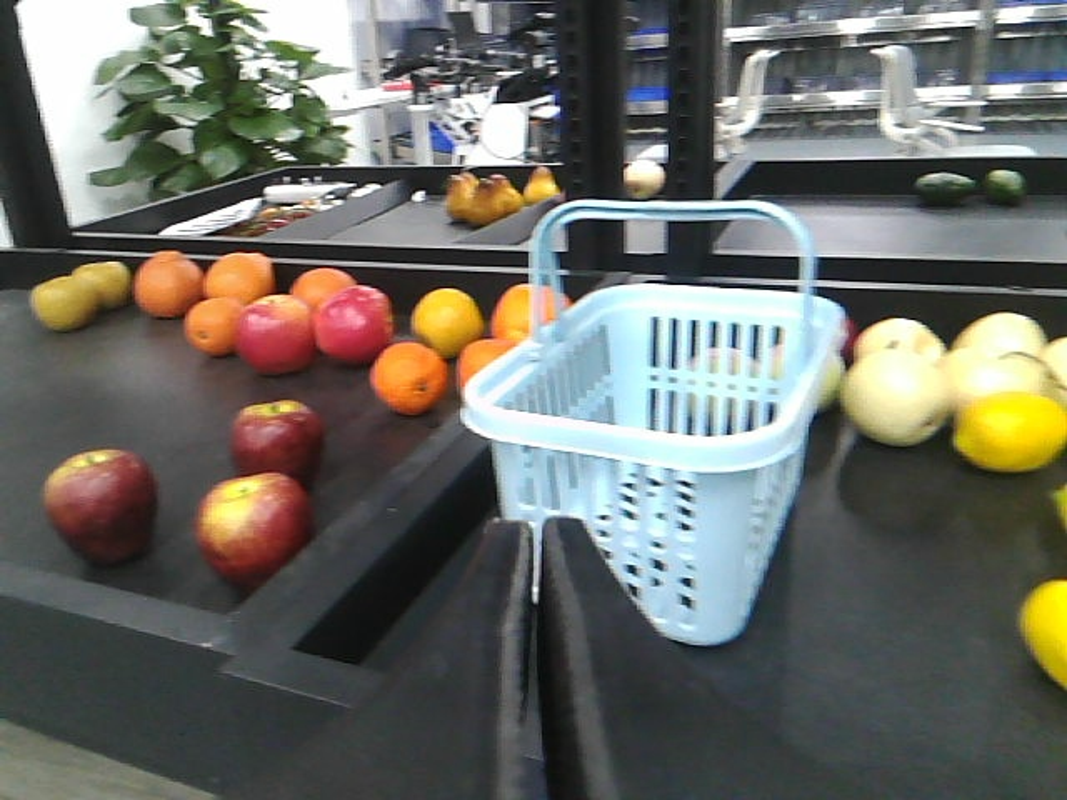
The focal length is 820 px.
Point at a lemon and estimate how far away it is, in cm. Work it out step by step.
Pixel: (1009, 432)
Opposite edges: (1009, 392), (1009, 472)
Apparent size = 472 − 392 = 80 px
True size ≈ 6.4 cm
Depth = focal length × true size / apparent size = 820 × 6.4 / 80 = 65.6 cm
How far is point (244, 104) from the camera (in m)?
2.88
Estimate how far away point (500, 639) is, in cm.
8.4
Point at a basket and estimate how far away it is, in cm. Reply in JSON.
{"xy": [651, 415], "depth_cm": 71.8}
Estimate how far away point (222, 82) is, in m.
2.92
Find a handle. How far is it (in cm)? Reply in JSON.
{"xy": [579, 209], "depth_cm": 53.6}
